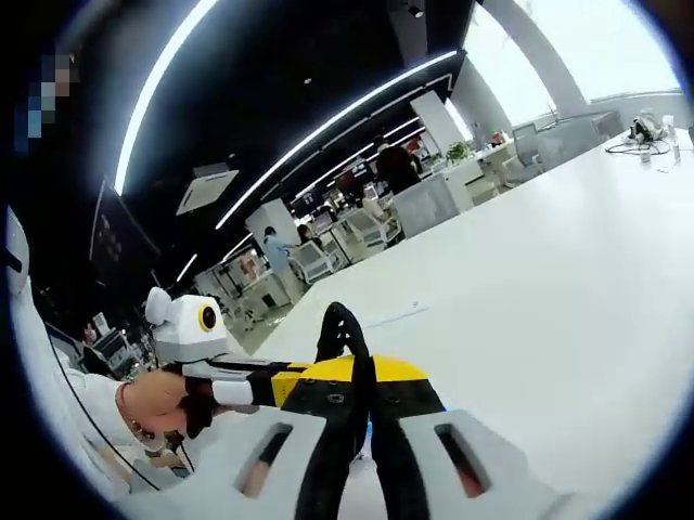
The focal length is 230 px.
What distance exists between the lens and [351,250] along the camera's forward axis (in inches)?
172.41

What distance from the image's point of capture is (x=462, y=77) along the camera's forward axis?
11.900 ft

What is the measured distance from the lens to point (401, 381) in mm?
79

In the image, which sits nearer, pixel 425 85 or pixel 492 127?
pixel 492 127

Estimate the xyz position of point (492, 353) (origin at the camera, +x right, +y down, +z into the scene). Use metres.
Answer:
(0.203, 0.154, 0.279)

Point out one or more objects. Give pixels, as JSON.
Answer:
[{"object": "cable", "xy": [397, 317]}]

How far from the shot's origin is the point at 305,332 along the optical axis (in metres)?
0.764

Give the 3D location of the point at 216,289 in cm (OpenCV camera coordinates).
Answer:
(-366.1, 96.7, 503.2)

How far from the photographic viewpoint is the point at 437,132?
494.1 cm

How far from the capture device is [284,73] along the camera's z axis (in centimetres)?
203.7

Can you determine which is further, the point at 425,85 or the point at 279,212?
the point at 279,212

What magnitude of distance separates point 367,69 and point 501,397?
13.228 feet

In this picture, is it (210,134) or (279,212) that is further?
(279,212)

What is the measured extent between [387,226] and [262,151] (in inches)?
102.12

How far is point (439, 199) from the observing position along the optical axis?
1.531m

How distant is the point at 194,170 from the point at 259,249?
340.3 cm

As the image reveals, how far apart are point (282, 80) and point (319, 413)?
3194mm

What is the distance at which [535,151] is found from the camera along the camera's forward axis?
1855 mm
